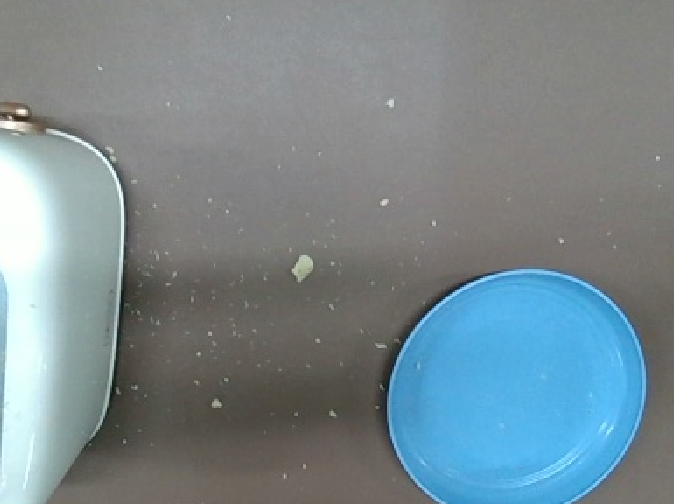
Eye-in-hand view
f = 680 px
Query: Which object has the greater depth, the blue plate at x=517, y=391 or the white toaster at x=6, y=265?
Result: The blue plate is the farther one.
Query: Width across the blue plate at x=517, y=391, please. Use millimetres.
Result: Close to 199 mm.
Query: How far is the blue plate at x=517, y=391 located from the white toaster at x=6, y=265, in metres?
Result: approx 0.380 m
